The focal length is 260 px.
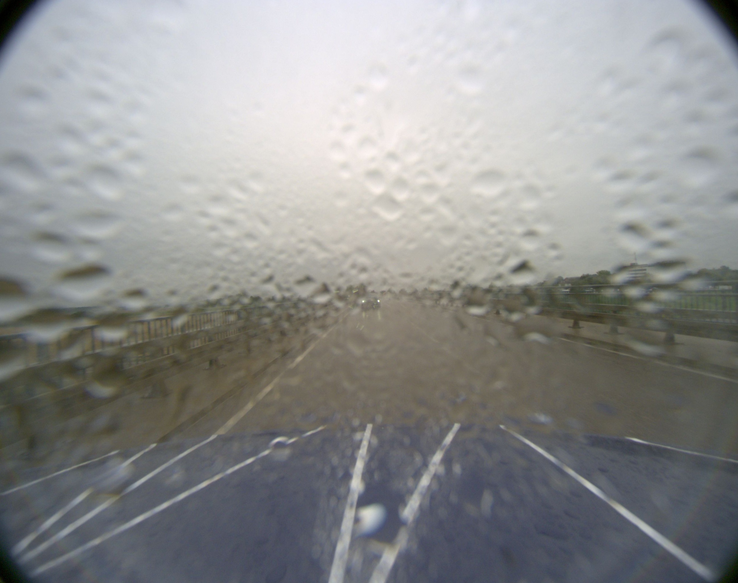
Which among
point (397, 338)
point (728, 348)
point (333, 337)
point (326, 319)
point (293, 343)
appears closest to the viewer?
point (728, 348)

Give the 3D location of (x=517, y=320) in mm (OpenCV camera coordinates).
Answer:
(6613, 1194, 11644)

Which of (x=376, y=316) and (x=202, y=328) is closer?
(x=202, y=328)

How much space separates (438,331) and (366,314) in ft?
28.9

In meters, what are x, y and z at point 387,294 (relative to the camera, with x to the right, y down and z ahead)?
(4.42, -0.02, 65.52)

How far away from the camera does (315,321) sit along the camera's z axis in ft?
47.2

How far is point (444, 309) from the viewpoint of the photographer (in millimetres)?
20796

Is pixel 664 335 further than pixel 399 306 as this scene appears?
No

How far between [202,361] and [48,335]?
115 metres

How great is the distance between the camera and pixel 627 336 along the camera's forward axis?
7336mm

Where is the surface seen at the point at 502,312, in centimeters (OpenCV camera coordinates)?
(758, 105, 1492)

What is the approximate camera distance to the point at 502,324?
11615 mm

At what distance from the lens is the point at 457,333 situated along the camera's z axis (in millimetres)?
9703

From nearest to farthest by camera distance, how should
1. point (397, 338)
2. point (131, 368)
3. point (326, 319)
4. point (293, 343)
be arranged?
point (131, 368) → point (293, 343) → point (397, 338) → point (326, 319)

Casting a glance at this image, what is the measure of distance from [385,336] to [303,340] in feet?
9.52

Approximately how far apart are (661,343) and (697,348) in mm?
606

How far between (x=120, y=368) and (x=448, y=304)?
73.8 feet

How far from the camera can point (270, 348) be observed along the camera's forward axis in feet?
24.6

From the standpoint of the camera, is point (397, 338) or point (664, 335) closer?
point (664, 335)

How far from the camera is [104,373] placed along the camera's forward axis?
2993mm

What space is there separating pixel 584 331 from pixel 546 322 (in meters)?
1.57

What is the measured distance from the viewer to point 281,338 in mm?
8967

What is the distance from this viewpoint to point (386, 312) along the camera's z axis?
19401 mm
